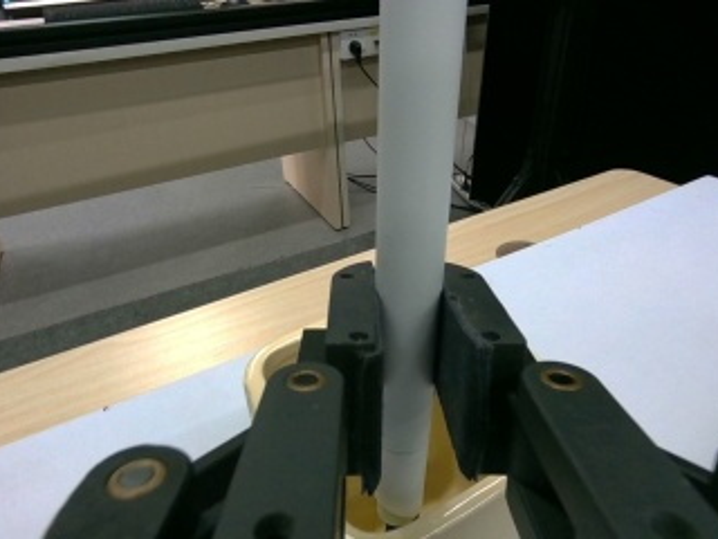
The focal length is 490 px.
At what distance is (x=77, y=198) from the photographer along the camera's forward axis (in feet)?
4.611

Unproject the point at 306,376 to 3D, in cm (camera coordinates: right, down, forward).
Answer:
(-0.8, 1.6, 7.4)

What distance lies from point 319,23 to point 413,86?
132.3 cm

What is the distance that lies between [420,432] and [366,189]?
6.959 feet

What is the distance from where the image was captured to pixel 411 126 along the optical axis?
8.0 cm

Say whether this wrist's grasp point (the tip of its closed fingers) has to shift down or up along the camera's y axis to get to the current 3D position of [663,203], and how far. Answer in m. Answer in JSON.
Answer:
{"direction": "up", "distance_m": 0.073}

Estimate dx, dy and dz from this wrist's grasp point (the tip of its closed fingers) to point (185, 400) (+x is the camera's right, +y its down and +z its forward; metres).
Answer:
(-0.116, 0.072, 0.182)

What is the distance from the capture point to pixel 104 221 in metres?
2.084

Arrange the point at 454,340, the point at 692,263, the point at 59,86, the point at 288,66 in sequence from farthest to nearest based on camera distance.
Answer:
1. the point at 288,66
2. the point at 59,86
3. the point at 692,263
4. the point at 454,340

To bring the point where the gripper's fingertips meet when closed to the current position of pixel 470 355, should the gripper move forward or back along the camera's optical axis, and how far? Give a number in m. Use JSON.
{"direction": "back", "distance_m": 0.035}

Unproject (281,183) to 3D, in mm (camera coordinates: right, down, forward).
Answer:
(-365, -409, 2318)

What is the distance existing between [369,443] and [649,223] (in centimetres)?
45.7

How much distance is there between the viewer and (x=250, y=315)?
0.396 metres

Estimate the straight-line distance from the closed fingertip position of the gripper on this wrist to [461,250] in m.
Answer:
0.356

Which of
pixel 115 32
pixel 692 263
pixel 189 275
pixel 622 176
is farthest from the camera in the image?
pixel 189 275

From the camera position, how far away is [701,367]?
0.295 meters

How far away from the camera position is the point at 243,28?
3.576 ft

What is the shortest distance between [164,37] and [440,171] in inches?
38.94

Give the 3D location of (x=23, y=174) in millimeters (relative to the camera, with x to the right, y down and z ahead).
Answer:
(-906, -258, 1316)

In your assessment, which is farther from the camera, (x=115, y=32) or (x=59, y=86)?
(x=59, y=86)

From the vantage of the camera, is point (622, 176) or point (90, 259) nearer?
point (622, 176)

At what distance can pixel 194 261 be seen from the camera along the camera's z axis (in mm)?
1772

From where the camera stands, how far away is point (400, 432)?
106mm

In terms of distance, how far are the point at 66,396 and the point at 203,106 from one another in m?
1.264

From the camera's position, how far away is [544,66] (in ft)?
4.213

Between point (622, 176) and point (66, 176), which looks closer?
point (622, 176)

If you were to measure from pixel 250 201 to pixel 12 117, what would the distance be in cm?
102.1
